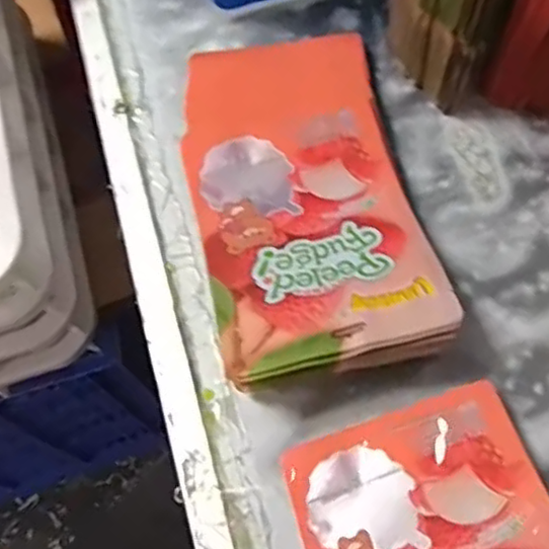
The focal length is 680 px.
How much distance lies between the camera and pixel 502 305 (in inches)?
19.96

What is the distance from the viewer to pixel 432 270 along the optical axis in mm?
466

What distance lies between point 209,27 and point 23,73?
0.657 ft

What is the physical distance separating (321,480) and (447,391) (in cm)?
10.7

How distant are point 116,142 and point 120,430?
22.47 inches

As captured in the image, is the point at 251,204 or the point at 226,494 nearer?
the point at 226,494

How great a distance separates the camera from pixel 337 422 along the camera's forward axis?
1.578 feet

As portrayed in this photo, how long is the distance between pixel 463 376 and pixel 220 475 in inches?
7.34

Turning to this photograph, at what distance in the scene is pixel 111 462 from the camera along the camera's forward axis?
43.97 inches

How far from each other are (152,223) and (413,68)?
258 millimetres

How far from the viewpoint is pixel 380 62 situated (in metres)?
0.60

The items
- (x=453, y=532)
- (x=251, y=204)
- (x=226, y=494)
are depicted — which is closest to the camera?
(x=453, y=532)

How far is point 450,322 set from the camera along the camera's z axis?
44.1cm

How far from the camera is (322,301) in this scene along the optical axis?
0.46 m

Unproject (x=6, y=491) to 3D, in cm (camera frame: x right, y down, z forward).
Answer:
(-40.9, 33.2, 107.3)

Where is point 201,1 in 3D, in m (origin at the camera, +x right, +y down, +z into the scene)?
(-0.070, -0.262, 0.646)

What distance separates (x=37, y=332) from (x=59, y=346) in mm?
51

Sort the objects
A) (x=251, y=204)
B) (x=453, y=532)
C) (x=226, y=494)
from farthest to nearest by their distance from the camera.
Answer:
(x=251, y=204), (x=226, y=494), (x=453, y=532)

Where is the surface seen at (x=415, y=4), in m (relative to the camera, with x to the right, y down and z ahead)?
(0.110, -0.210, 0.514)

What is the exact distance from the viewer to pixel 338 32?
617 mm

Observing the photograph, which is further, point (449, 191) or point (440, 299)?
point (449, 191)

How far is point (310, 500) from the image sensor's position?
0.46m

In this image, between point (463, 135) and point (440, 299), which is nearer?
point (440, 299)
